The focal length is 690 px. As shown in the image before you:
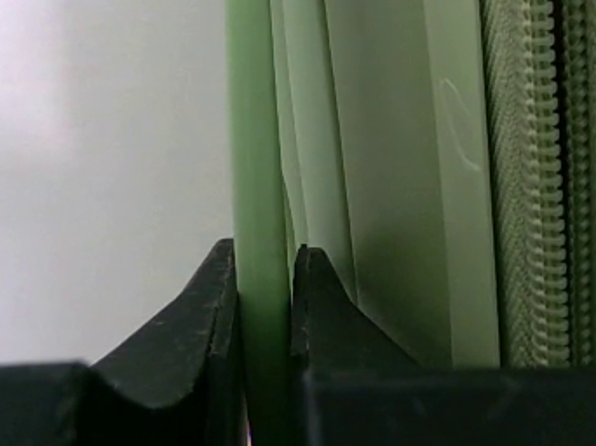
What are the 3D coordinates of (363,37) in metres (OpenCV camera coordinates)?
(0.013, -0.038, 0.137)

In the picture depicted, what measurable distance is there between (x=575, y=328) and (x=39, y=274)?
0.488 ft

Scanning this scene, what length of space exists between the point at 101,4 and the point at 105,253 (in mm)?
71

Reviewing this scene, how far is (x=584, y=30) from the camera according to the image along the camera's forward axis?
0.282 feet

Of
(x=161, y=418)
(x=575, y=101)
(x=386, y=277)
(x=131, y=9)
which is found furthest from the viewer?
(x=131, y=9)

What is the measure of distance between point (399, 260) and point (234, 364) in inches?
2.27

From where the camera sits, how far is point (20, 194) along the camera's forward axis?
19.2cm

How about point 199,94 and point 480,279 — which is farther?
point 199,94

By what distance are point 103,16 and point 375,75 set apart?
0.301 feet

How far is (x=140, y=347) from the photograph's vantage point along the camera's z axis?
3.58 inches

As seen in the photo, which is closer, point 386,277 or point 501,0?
point 501,0

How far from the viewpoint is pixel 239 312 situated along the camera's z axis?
0.349ft

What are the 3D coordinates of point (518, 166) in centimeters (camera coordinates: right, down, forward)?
(3.3, -0.9, 10.2)

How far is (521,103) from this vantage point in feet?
0.326

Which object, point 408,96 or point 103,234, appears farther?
point 103,234

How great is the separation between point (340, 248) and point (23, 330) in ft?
0.323

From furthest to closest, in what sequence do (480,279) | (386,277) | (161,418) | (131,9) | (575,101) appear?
(131,9)
(386,277)
(480,279)
(575,101)
(161,418)

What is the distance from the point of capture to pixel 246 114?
0.359 feet

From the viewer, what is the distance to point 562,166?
9.6 cm

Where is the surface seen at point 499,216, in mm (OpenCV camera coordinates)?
(32, -1, 109)

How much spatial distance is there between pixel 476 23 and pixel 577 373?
7.7cm

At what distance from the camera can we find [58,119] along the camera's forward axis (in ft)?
0.626

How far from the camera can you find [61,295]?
0.653ft
